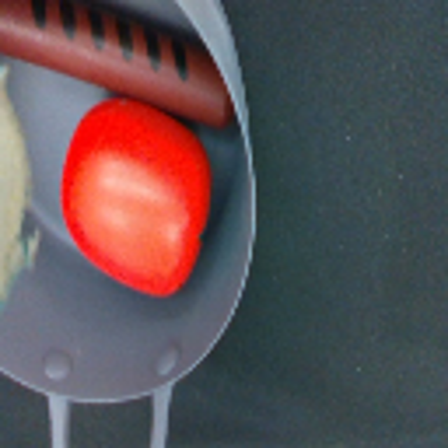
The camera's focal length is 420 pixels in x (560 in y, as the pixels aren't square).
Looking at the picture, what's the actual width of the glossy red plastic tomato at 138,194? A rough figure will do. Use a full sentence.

The width of the glossy red plastic tomato at 138,194 is 55 mm.

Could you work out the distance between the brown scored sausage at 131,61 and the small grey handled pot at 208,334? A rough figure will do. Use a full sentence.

The actual distance between the brown scored sausage at 131,61 and the small grey handled pot at 208,334 is close to 86 mm.

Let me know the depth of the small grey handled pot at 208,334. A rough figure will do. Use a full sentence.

The small grey handled pot at 208,334 has a depth from the camera of 168 mm.

